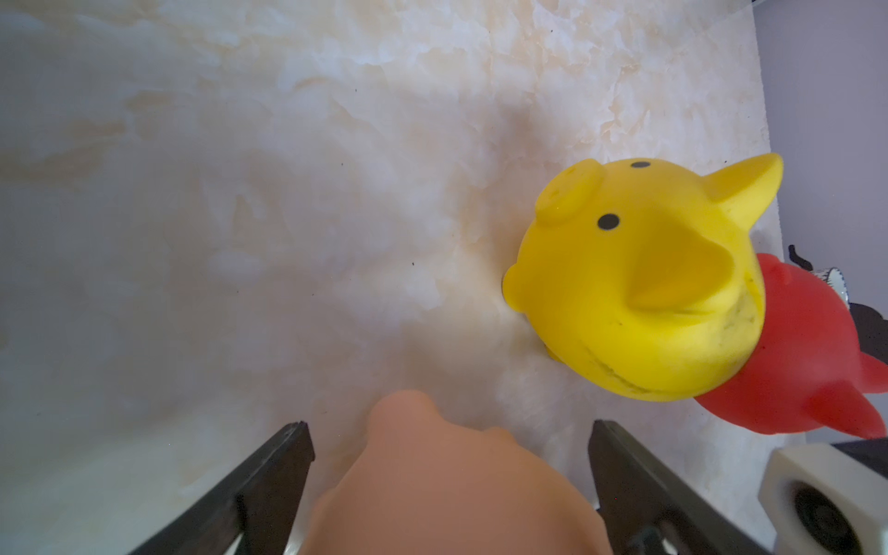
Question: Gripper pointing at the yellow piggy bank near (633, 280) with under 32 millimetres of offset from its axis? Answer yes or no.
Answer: no

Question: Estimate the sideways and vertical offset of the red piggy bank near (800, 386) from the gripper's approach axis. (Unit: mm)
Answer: right: 217 millimetres, then down: 59 millimetres

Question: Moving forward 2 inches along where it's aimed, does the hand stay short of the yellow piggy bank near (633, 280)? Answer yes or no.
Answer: no

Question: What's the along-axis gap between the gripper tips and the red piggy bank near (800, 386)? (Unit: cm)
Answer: 7.6 centimetres

